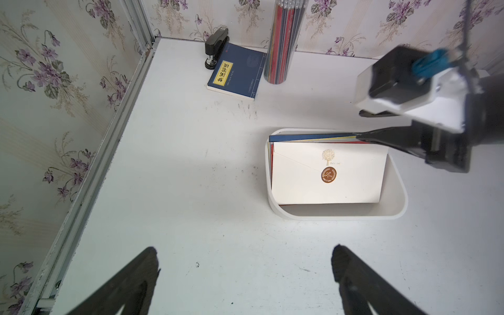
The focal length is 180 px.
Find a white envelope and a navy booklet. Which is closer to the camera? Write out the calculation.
White envelope: pixel (300, 186), depth ≈ 32.0 cm
Navy booklet: pixel (237, 74), depth ≈ 48.7 cm
Comparison: 32.0 < 48.7
Closer to the camera: white envelope
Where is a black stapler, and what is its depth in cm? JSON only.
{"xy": [218, 40], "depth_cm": 48.4}
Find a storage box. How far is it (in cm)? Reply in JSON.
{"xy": [389, 209], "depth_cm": 32.7}
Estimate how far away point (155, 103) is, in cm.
43.2
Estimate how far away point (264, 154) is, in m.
0.39
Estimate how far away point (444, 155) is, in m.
0.17
